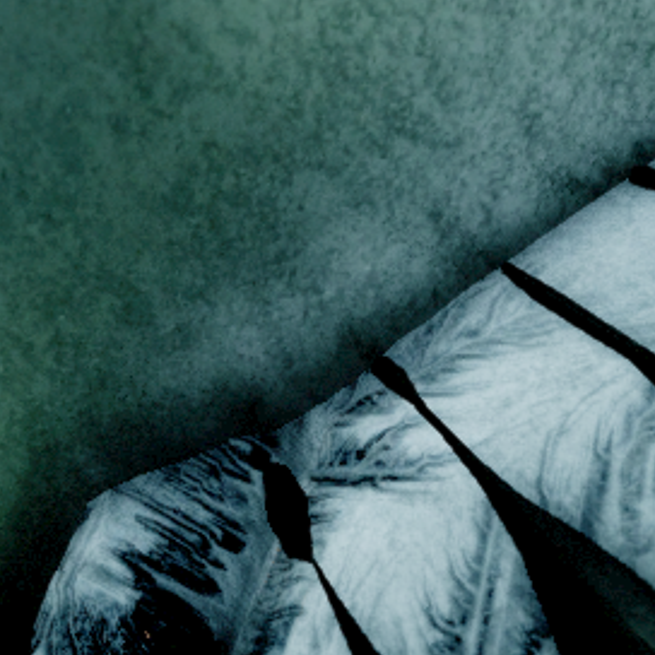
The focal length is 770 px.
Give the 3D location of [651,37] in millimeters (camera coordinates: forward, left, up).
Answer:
(1056, -390, 369)

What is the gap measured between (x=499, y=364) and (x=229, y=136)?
1.42 ft

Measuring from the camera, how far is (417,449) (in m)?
0.99

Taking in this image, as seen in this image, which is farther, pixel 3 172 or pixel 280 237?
pixel 280 237

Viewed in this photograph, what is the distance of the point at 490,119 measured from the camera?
1.02 m

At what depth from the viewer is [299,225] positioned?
980 mm

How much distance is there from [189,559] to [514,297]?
0.55 meters

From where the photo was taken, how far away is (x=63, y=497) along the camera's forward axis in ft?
3.38

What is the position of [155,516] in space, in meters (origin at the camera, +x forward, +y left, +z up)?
(1.03, 0.24, -0.25)

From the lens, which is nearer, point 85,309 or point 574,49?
point 85,309

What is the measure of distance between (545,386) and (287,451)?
0.34 metres

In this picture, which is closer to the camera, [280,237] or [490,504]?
[490,504]

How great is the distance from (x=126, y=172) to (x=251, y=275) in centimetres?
22

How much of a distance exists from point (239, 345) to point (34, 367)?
270 mm

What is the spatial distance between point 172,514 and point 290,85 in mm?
577

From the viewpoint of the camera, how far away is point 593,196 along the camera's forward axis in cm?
114

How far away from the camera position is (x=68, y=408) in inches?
38.2

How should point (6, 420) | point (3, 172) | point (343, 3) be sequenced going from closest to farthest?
point (3, 172) → point (343, 3) → point (6, 420)

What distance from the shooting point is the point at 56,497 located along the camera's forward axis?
1027 millimetres

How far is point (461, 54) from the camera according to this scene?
0.96 metres

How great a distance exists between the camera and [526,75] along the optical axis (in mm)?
1010

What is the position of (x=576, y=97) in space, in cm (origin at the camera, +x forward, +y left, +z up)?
(106, -30, 30)

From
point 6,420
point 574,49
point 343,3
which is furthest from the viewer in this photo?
point 574,49
